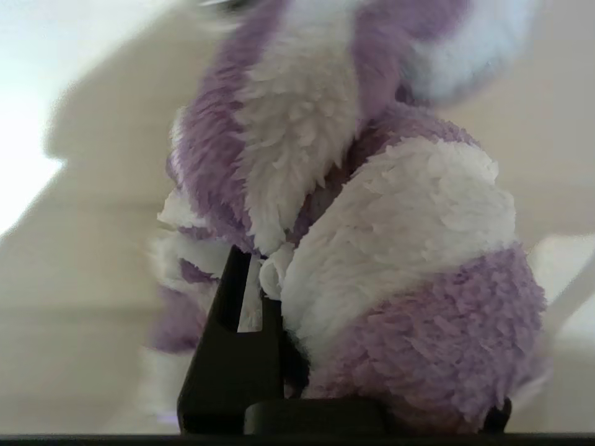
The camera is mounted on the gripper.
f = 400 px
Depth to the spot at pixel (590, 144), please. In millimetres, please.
It's roughly 149 millimetres from the lens.
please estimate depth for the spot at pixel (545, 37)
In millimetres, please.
139 millimetres or so.
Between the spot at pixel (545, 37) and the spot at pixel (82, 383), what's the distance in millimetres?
I'd say 240 millimetres.
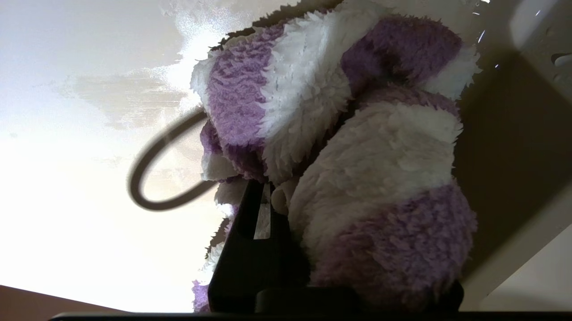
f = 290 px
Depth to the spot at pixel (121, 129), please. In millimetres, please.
It's roughly 136 millimetres from the lens.
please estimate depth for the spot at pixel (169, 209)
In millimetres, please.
161 millimetres or so.
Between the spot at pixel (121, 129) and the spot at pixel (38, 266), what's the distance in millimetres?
I'd say 113 millimetres.
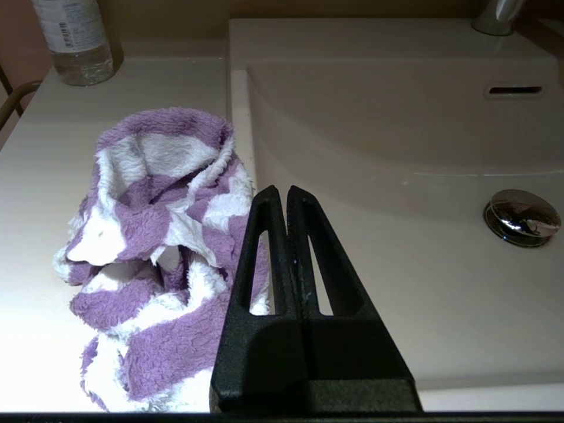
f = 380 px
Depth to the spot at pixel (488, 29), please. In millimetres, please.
It's roughly 485 millimetres from the lens.
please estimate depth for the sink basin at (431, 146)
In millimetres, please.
455 millimetres or so.
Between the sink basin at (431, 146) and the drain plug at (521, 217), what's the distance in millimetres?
I'd say 120 millimetres.
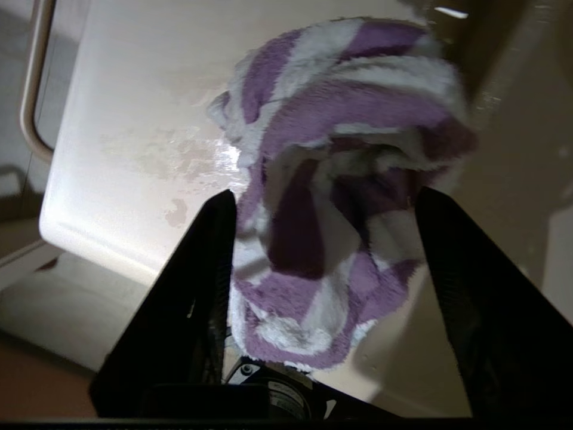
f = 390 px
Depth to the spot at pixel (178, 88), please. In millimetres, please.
It's roughly 258 millimetres from the lens.
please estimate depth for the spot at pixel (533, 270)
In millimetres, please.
302 millimetres or so.
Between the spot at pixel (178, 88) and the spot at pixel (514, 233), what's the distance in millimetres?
I'd say 269 millimetres.
